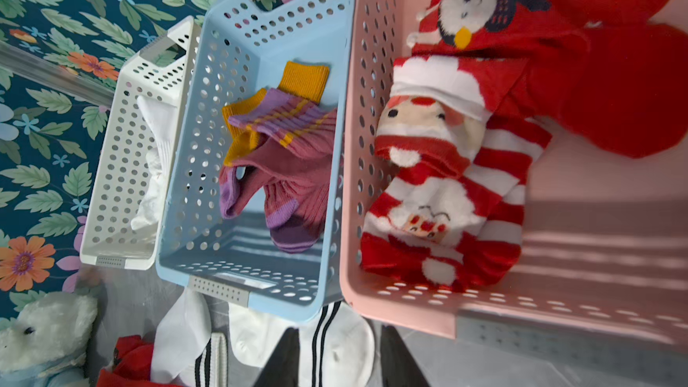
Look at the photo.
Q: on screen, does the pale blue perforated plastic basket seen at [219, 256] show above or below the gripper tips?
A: The pale blue perforated plastic basket seen at [219, 256] appears above the gripper tips in the photo.
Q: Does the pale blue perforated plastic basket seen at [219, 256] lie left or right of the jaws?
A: For alignment with the pale blue perforated plastic basket, the direction of travel is left.
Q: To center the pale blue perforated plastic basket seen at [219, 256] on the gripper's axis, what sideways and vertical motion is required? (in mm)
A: To line the gripper up with the pale blue perforated plastic basket seen at [219, 256] in its own frame, it should move 137 mm to the left and 119 mm down.
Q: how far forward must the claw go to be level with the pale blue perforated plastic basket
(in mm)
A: Moving straight along its axis, the tool tip reaches the level of the pale blue perforated plastic basket after 185 mm.
